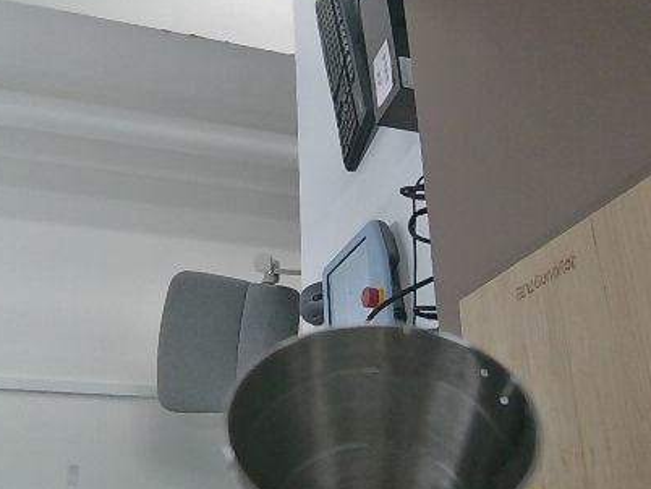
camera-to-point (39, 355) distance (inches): 97.1
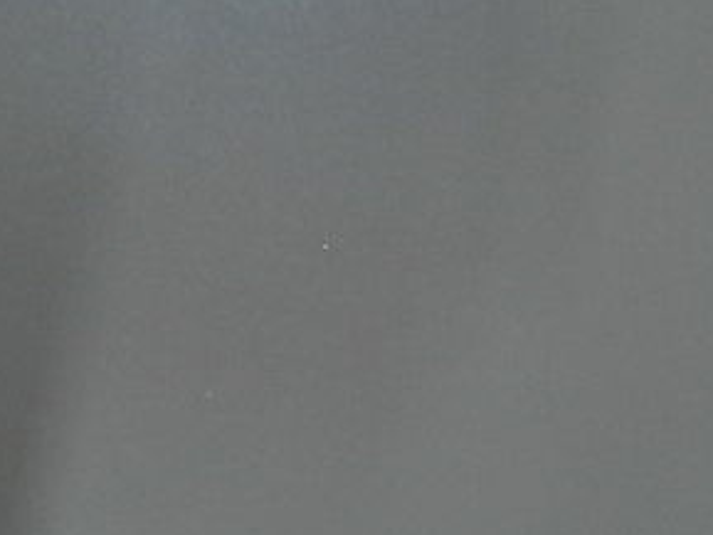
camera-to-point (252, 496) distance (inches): 14.7
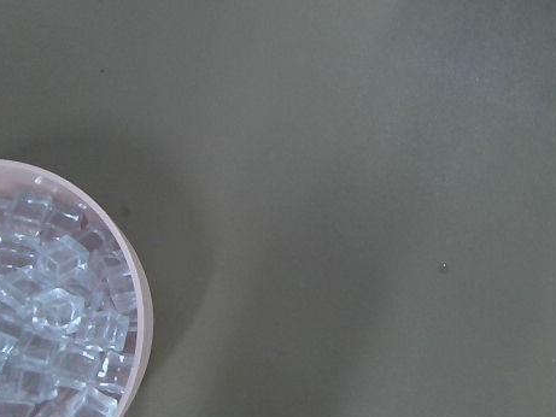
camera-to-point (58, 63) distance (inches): 18.0
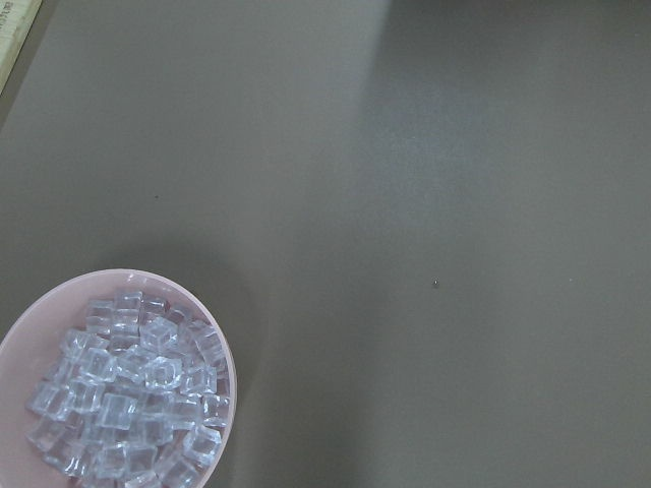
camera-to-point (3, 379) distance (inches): 14.8
